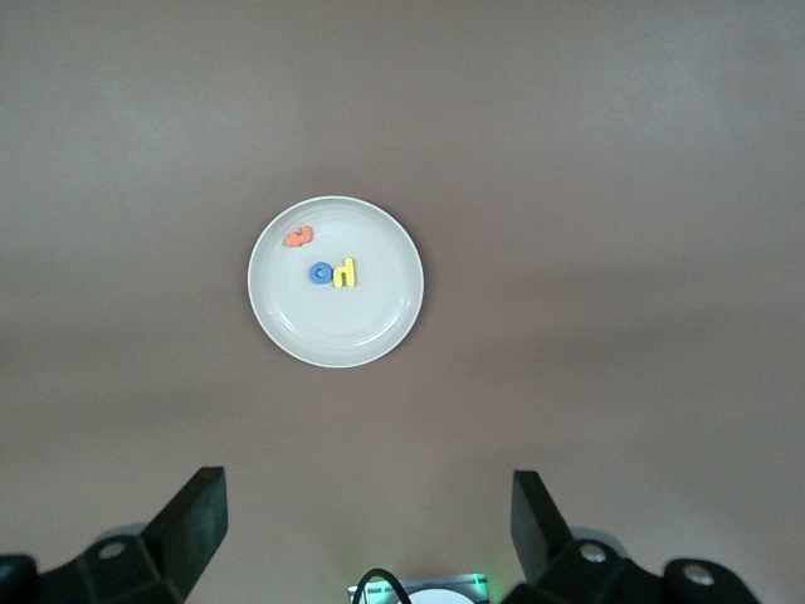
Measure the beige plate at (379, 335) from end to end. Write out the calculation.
Physical span ≈ 20.0 cm
Endpoints: (247, 282), (424, 282)
Span in pixels = 424 - 247 = 177 px
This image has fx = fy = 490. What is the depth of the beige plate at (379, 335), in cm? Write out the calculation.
Depth = focal length · physical span / span in pixels = 490 · 20.0 / 177 = 55.4 cm
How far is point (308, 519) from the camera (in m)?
0.655
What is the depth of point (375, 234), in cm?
55.5
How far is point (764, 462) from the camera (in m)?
0.650
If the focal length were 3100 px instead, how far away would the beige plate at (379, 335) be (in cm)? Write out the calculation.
Depth = focal length · physical span / span in pixels = 3100 · 20.0 / 177 = 350.3 cm
